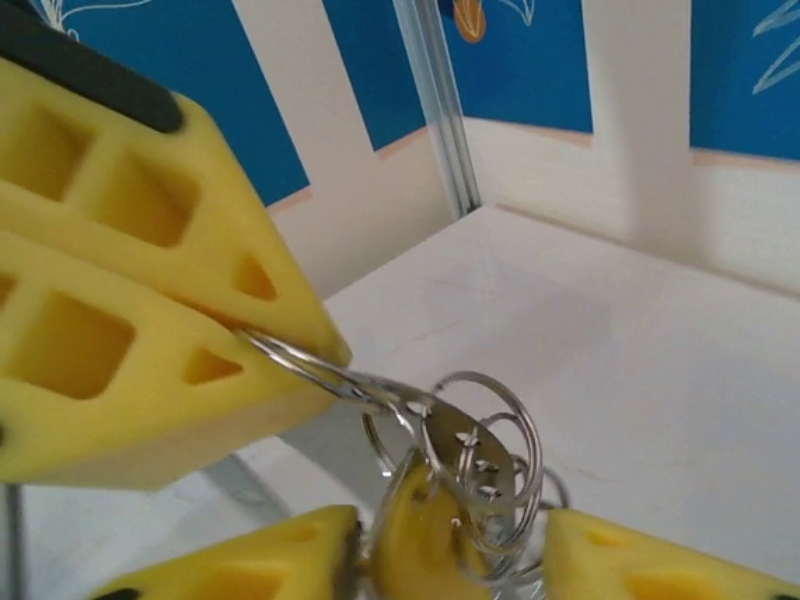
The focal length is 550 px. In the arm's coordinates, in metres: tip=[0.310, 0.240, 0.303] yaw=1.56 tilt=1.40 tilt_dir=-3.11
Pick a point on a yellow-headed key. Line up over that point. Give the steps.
Yellow-headed key: at (423, 589)
Spot straight below the gripper: (453, 533)
Offset right in the image ≈ -0.006 m
Offset up in the image ≈ -0.007 m
Image right, in the arm's axes = (cos(yaw), sin(yaw)) = (cos(1.56), sin(1.56)) = (0.011, 1.000)
Image up, in the arm's axes = (-sin(yaw), cos(yaw)) = (-1.000, 0.011)
Move = offset right * image right + offset up * image up = -0.006 * (0.011, 1.000) + (-0.007) * (-1.000, 0.011) = (0.007, -0.006) m
Target = tip + move = (0.310, 0.240) + (0.007, -0.006) = (0.317, 0.234) m
Length of the move = sqrt(0.007^2 + (-0.006)^2) = 0.009 m
Already lined up (within 0.02 m)? 0.009 < 0.02, so yes
